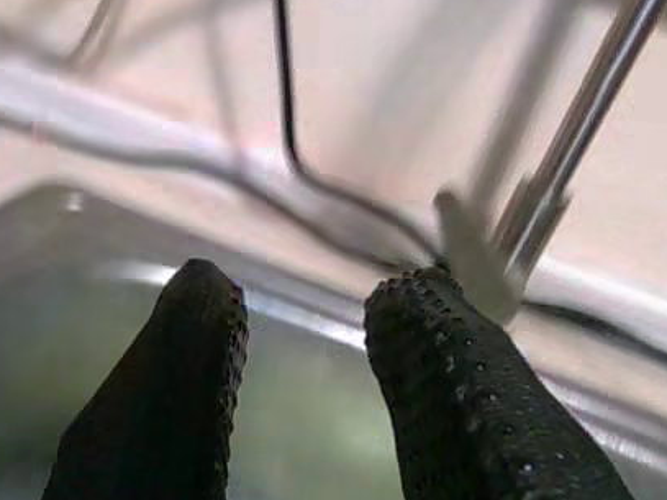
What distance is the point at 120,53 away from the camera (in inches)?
16.66

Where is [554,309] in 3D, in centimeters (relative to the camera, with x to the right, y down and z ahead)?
(13.4, 3.6, 41.6)

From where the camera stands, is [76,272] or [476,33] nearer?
[76,272]

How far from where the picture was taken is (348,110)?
411 millimetres

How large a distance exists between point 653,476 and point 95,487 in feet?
1.130

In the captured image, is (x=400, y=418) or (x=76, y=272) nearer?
(x=400, y=418)

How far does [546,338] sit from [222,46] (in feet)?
0.875

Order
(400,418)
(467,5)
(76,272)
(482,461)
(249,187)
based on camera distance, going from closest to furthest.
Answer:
1. (482,461)
2. (400,418)
3. (76,272)
4. (467,5)
5. (249,187)

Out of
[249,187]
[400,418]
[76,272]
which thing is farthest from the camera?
[249,187]

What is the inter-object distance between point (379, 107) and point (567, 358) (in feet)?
0.602

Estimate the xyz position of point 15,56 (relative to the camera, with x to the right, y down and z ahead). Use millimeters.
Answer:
(-222, -135, 436)

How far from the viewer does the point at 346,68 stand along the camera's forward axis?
1.311 feet

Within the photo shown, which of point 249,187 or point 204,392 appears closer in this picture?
point 204,392

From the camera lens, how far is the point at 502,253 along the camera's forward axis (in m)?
0.356

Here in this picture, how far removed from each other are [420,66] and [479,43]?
0.035 metres

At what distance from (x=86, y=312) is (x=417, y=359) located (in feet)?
0.915

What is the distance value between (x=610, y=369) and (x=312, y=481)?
0.184 metres

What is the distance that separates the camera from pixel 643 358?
414 mm

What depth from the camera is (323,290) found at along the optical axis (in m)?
0.365

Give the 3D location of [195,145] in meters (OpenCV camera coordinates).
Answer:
(-0.093, -0.070, 0.430)

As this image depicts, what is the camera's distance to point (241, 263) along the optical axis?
1.195 ft

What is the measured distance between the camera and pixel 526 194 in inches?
13.67

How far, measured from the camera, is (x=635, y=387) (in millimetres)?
387
